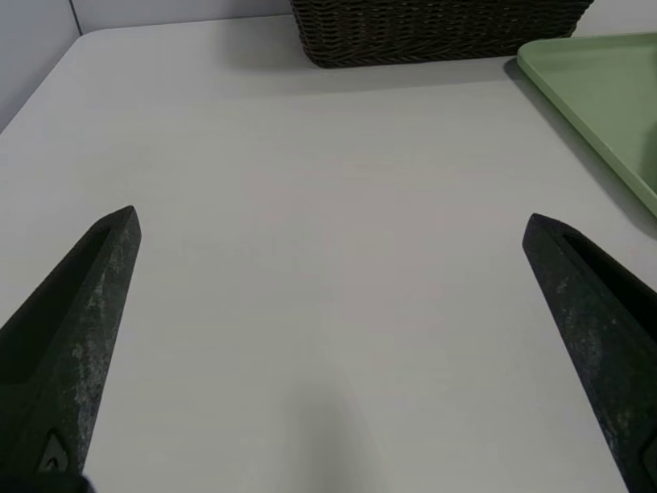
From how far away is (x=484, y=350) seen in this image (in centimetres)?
23.0

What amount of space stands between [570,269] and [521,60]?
380 mm

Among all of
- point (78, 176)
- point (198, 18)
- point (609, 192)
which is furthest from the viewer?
point (198, 18)

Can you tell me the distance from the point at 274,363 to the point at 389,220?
11.4 centimetres

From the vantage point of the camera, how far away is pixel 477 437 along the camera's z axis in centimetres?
19.9

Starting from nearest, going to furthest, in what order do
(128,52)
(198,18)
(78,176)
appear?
(78,176) < (128,52) < (198,18)

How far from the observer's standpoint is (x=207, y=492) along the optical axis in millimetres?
184

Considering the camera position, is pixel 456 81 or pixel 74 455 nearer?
pixel 74 455

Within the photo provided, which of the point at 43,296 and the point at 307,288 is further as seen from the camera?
the point at 307,288

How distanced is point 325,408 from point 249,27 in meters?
0.469

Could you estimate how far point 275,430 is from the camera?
0.202 m

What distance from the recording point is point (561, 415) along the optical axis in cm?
20.6

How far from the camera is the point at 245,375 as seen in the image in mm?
221

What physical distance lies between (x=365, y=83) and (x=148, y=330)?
0.288 m

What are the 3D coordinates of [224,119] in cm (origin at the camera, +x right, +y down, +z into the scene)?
(-8.2, -9.9, 39.8)

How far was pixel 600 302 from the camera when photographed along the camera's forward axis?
0.313 ft

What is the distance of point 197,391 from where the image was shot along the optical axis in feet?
0.707

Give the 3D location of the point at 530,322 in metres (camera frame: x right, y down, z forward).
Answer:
(0.090, 0.034, 0.241)

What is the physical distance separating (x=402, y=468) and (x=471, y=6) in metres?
0.370

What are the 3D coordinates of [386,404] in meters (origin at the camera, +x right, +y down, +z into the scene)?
(0.022, 0.063, 0.210)

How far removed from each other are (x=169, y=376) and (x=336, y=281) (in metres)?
0.093

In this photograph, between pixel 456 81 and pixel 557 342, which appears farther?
pixel 456 81

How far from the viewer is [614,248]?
10.94 inches
